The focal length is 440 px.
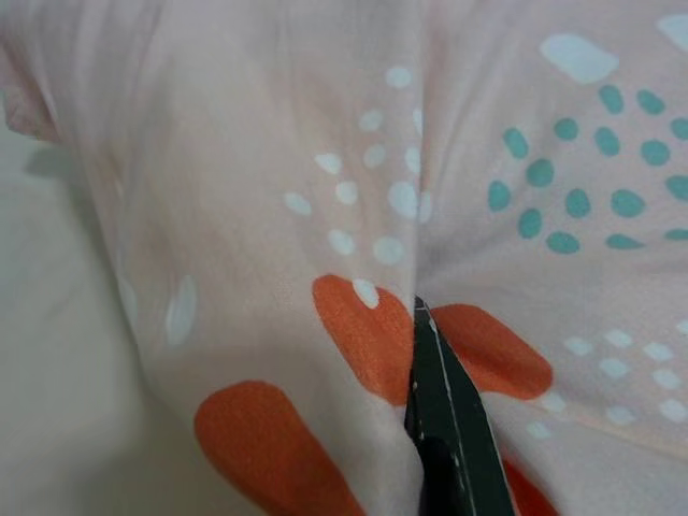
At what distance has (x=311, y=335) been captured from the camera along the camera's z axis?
70mm

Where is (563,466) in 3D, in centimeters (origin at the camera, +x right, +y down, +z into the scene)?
(3.9, 3.7, 7.9)

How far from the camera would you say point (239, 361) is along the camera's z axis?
72mm

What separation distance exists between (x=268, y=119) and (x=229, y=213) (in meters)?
0.03

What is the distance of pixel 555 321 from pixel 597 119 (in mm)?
52

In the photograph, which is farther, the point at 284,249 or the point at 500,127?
the point at 500,127

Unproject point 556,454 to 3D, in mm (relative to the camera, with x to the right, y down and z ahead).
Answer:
(38, 36, 80)

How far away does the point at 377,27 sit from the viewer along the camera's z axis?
99 mm

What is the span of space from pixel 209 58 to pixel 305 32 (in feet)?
0.07

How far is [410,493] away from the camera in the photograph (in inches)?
2.47

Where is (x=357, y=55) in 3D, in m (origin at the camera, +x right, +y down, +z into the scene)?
(0.002, -0.046, 0.099)

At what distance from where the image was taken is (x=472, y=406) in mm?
72

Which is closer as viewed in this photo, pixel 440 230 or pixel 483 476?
pixel 483 476

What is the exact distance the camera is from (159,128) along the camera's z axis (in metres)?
0.09

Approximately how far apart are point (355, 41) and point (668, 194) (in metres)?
0.08

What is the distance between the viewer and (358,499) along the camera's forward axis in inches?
2.46

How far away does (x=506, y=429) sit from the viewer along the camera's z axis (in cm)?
8.2

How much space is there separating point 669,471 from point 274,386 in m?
0.08

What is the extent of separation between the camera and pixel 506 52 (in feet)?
0.35

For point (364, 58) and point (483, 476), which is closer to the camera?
point (483, 476)

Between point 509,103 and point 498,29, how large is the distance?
19mm
